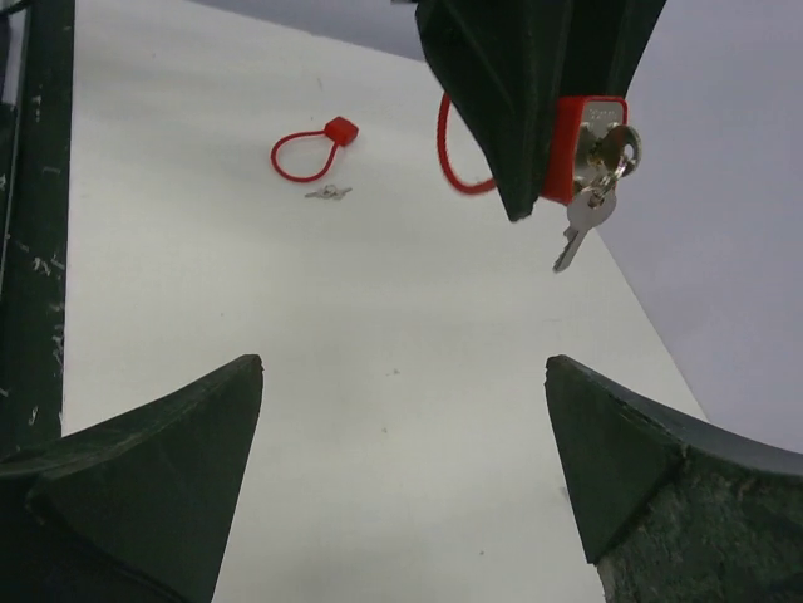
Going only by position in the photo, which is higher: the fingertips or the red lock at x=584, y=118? In the photo, the red lock at x=584, y=118 appears higher than the fingertips.
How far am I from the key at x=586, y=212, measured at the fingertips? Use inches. From the end effector fingertips to the key at x=586, y=212 it is 2.9 in.
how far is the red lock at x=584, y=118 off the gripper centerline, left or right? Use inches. For the fingers to line up with the red lock at x=584, y=118, the hand should shift 2.1 in to the right.
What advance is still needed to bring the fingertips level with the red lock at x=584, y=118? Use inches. Projected onto the approach axis, the distance from the fingertips to the red lock at x=584, y=118 comes to 2.2 in.
